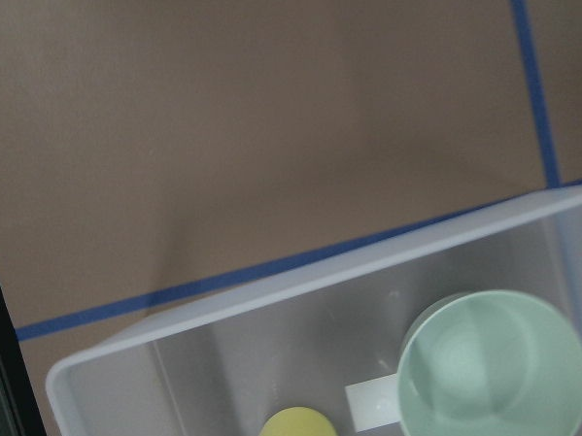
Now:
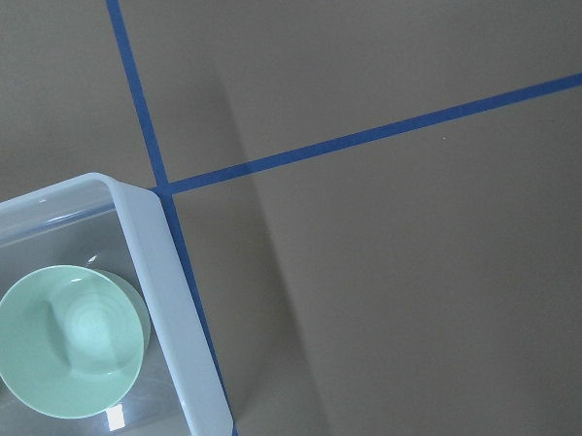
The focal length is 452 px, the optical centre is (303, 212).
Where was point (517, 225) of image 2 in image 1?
out of view
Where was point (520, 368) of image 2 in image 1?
out of view
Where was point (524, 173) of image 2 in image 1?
out of view
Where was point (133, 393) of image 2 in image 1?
out of view
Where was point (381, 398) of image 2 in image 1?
out of view
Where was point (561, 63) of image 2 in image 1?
out of view
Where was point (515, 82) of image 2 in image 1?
out of view
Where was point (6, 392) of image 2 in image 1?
out of view
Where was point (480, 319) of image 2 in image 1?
out of view
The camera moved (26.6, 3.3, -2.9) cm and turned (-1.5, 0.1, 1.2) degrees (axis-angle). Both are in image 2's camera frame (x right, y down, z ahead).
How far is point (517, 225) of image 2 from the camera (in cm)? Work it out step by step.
Same point in image 1: out of view, so can't triangulate
Depth ≈ 38.0 cm
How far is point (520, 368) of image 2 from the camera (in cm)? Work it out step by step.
Same point in image 1: out of view, so can't triangulate
Depth ≈ 38.4 cm
